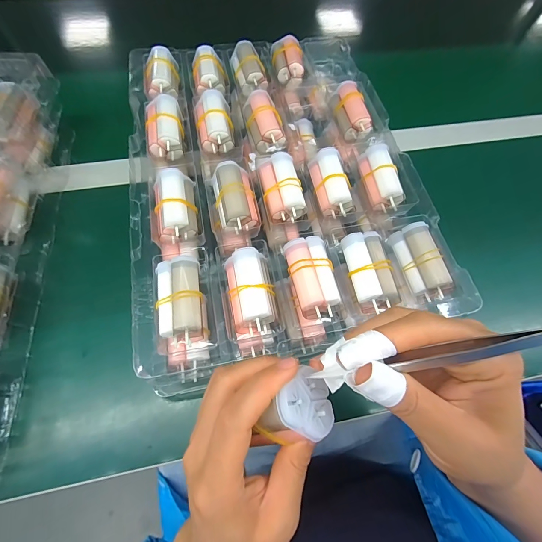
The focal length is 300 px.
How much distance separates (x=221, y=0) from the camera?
1.169m

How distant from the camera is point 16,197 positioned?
0.295 meters

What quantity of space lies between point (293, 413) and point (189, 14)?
1.491 m

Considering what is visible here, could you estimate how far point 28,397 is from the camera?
25.6cm

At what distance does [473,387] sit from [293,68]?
375 millimetres

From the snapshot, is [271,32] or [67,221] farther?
[271,32]

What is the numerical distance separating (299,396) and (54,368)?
0.239 meters

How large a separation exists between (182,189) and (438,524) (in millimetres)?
325

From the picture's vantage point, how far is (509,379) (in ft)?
0.453

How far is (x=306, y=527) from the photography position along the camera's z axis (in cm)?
21.5

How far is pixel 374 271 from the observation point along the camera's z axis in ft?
0.805

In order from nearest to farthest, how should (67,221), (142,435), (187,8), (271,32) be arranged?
(142,435), (67,221), (187,8), (271,32)

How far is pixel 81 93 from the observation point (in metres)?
1.027

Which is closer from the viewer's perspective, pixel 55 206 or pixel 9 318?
pixel 9 318

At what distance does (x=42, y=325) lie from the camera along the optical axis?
0.922 ft

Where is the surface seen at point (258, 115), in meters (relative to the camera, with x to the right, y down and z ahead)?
(-0.013, -0.166, 0.318)

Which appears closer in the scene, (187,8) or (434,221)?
(434,221)

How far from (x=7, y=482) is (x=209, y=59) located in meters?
0.450

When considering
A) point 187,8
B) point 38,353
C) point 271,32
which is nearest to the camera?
point 38,353

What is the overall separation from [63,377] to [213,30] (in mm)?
1416

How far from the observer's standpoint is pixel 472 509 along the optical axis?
7.20 inches

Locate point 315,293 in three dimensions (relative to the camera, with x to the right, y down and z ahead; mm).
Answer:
(35, 18, 236)

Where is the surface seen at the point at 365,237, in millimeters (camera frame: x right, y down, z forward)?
(82, -30, 260)
